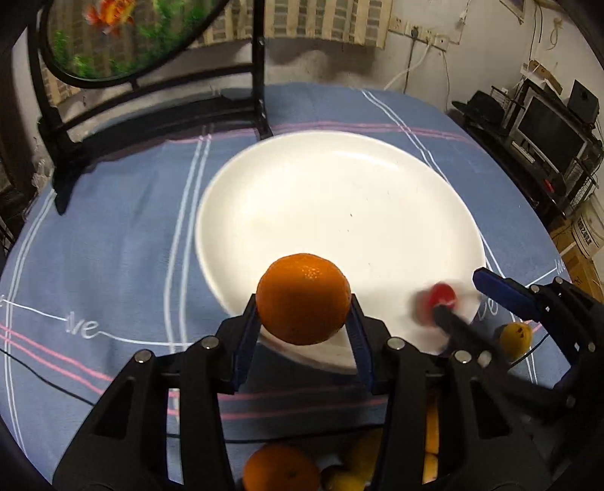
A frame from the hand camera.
Question: Is the large white plate at (339, 188) more remote from the camera than the spot at pixel (190, 277)? Write 1 for yes and 0 for no.
Answer: 1

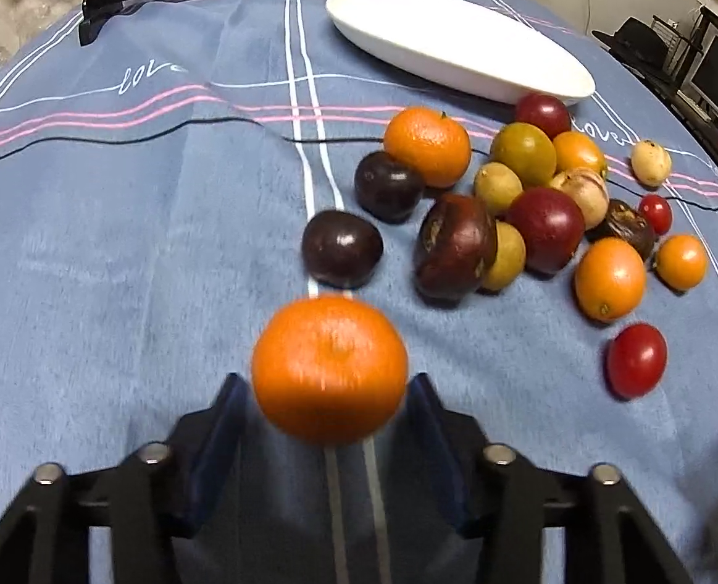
Question: Is the round orange mandarin at (329, 369) more remote from the camera than the blue striped tablecloth at (79, 275)? Write 1 for yes and 0 for no.
Answer: 0

